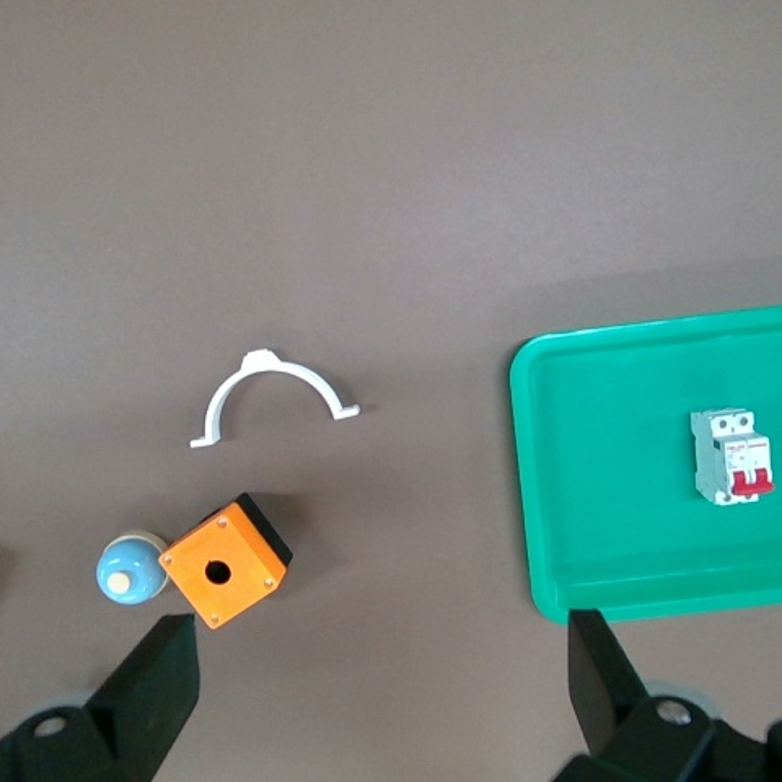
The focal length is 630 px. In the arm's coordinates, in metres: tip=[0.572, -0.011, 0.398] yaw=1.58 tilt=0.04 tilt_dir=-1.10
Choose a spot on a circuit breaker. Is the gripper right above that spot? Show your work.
Circuit breaker: at (733, 455)
Where the gripper would land: (424, 400)
Gap right in the picture ≈ 0.248 m
Gap up in the picture ≈ -0.037 m
Picture right, in the arm's axes = (cos(yaw), sin(yaw)) = (cos(1.58), sin(1.58)) = (-0.009, 1.000)
Picture up, in the arm's axes = (-sin(yaw), cos(yaw)) = (-1.000, -0.009)
Move = gap right · picture right + gap up · picture up = 0.248 · (-0.009, 1.000) + (-0.037) · (-1.000, -0.009) = (0.035, 0.248) m
Target = tip + move = (0.572, -0.011) + (0.035, 0.248) = (0.607, 0.237) m
Distance to move = √(0.035² + 0.248²) = 0.250 m
Lined up (within 0.02 m)? 0.250 ≥ 0.02, so no
